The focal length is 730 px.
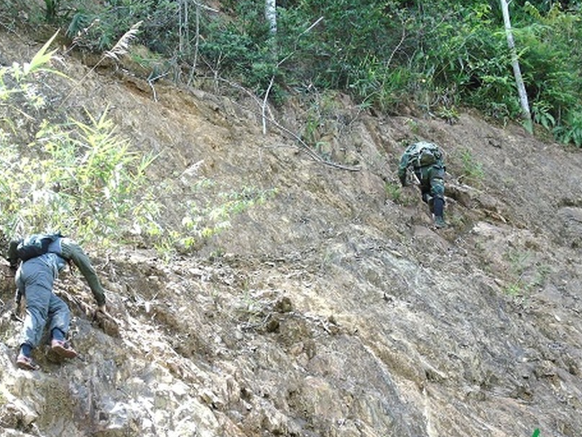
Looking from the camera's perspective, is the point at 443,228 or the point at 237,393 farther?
the point at 443,228

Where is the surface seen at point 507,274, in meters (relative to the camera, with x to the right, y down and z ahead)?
(2.91, 0.75, 9.94)

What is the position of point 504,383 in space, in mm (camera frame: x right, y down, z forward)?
(2177, 1681, 7554)

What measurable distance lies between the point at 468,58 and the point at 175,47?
6133 mm

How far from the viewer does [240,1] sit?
12.6 meters

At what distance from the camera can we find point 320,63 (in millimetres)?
12461

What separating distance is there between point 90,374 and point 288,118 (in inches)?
285

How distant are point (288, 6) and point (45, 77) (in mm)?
5769

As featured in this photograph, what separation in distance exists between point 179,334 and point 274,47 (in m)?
6.86

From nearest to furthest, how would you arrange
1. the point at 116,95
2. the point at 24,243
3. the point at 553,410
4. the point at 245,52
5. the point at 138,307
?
the point at 24,243 < the point at 138,307 < the point at 553,410 < the point at 116,95 < the point at 245,52

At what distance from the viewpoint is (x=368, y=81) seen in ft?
40.7

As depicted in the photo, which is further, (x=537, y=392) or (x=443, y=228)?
(x=443, y=228)

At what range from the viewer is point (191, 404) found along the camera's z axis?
477 centimetres

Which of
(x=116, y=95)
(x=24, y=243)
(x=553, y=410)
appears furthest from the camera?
(x=116, y=95)

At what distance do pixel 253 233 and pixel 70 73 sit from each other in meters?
3.23

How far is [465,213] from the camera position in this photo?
433 inches

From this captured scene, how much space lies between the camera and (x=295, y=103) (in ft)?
37.9

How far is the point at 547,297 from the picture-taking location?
9624 millimetres

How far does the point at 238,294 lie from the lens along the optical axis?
7.02 metres

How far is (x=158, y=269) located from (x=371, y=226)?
3.89 m

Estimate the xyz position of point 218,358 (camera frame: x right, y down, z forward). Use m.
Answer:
(-0.57, 1.11, 5.75)

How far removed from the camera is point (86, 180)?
5385mm

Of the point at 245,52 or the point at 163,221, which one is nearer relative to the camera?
the point at 163,221
